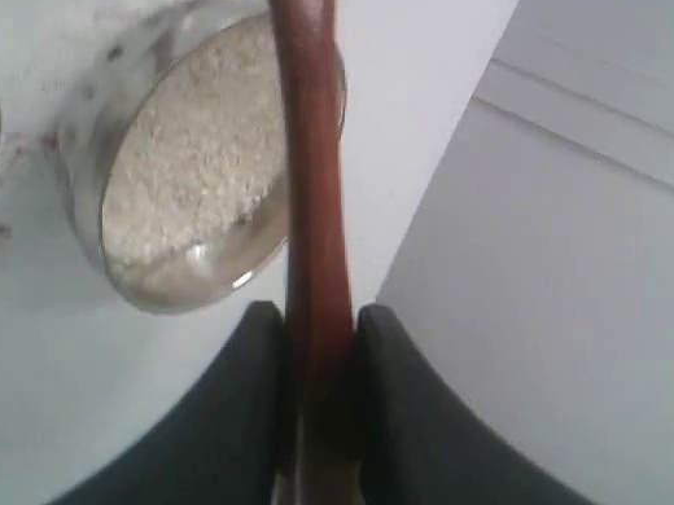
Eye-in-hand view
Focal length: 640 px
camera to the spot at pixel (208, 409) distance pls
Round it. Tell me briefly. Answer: I'd estimate 0.08 m.
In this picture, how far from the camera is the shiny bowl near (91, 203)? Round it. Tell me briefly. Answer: Looks like 0.23 m.
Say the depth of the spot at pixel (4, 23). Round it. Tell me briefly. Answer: 0.23 m from the camera.
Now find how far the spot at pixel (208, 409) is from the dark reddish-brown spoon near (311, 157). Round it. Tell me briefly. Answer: 0.04 m
